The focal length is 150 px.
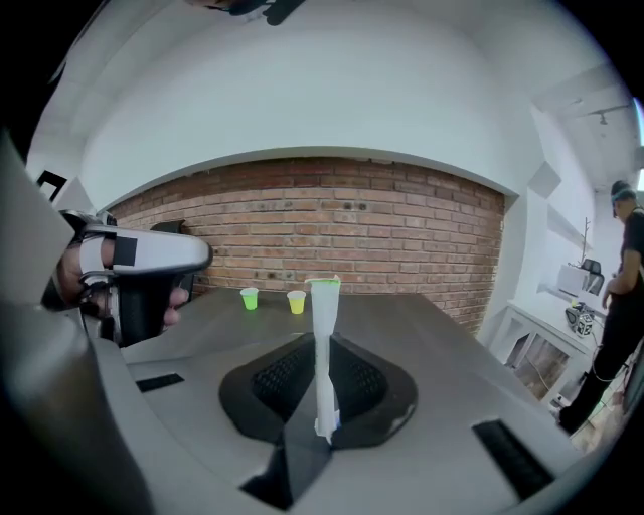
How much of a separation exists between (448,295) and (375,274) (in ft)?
1.660

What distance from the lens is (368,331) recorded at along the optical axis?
474 mm

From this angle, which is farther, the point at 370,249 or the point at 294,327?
the point at 370,249

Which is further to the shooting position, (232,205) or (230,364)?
(232,205)

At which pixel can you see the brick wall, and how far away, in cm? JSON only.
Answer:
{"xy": [332, 232], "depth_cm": 71.0}

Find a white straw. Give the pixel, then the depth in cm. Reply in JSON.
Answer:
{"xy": [324, 353], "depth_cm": 10.4}

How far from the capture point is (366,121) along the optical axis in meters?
0.484

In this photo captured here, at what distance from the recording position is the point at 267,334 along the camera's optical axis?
1.474ft

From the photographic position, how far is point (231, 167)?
0.660 meters

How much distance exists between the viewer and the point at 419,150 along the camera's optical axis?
0.494m

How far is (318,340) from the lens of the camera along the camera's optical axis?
104 millimetres

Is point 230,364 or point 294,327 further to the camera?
point 294,327

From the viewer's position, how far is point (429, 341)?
1.288 ft

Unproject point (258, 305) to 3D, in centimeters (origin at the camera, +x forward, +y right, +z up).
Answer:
(62.8, -28.1, -20.5)

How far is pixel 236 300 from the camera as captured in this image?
656 mm

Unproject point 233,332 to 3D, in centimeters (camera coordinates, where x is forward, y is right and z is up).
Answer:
(44.0, -29.4, -24.7)

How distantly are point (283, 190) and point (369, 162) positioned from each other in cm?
43.3

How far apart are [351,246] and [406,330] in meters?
0.427

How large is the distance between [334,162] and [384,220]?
0.365 metres
